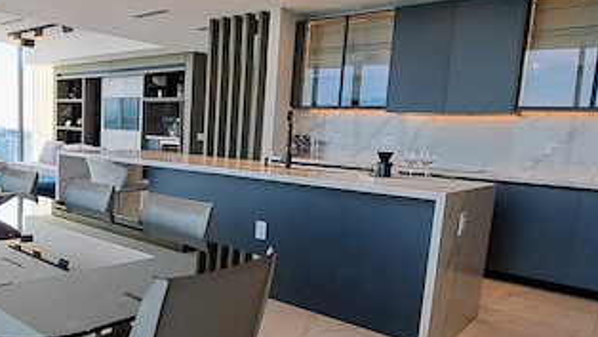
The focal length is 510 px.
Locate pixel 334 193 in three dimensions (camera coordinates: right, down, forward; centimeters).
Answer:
(18, 16, 314)

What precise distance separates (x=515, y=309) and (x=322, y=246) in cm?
155

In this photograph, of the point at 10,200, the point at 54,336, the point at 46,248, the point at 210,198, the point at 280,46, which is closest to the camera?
the point at 54,336

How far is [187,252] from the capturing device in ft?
5.65

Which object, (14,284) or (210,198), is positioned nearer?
(14,284)

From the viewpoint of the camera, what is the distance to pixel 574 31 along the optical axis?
4688 mm

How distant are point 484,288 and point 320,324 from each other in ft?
5.86

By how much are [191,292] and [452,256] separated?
2.05 metres

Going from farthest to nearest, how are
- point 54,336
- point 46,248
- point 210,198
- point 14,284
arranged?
point 210,198 → point 46,248 → point 14,284 → point 54,336

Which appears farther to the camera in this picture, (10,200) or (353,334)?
(353,334)

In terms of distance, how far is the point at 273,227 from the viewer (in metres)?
3.39

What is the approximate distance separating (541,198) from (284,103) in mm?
2447

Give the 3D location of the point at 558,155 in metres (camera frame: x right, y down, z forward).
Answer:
(2.05, -0.08, 4.79)

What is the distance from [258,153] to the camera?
18.0ft

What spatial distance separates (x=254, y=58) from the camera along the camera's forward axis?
5.48 meters

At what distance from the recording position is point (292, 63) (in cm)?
557

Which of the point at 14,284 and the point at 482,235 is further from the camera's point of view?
the point at 482,235

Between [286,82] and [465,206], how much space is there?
300cm

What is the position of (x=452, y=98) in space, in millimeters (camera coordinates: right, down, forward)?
(1237, -577, 4836)

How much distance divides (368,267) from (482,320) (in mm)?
989

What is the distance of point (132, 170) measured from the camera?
4.34 metres

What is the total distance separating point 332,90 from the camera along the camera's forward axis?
18.2 feet

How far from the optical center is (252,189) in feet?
11.4
